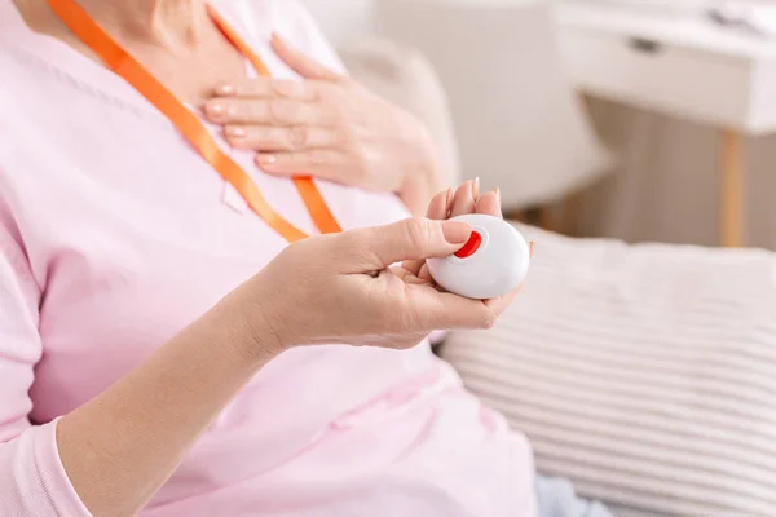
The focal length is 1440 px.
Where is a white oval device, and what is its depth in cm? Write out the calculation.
Pixel: (484, 260)
Endpoints: (440, 284), (524, 238)
Size in pixels = √((524 - 440)² + (284 - 238)²) = 96 px
True size ≈ 5.7 cm
Depth = focal length × true size / size in pixels = 1440 × 5.7 / 96 = 85.5 cm
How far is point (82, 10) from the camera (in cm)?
101.4
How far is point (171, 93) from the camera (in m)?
1.023
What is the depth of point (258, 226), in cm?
101.4
